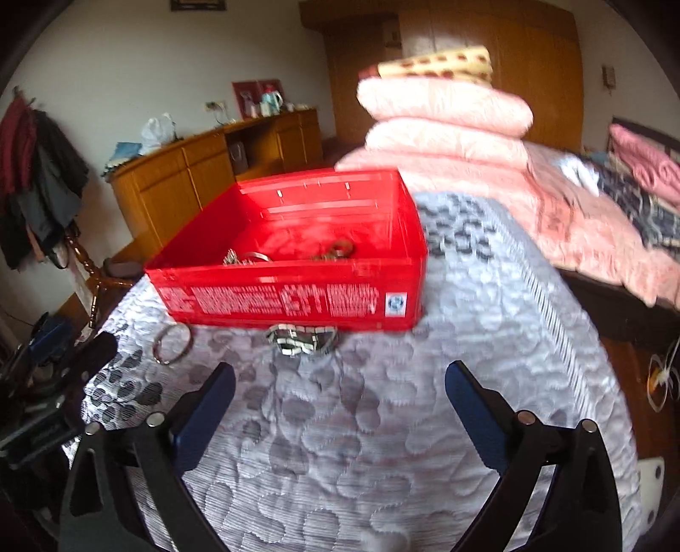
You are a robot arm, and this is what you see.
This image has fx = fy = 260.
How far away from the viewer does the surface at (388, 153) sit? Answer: I'd estimate 0.876 m.
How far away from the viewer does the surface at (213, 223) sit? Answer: I'd estimate 0.307 m.
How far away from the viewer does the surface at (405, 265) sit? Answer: I'd estimate 0.161 m.
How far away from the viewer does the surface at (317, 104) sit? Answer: I'd estimate 3.092 m.
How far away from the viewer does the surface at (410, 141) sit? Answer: I'd estimate 0.822 m.
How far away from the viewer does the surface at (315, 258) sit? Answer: I'd estimate 0.283 m.
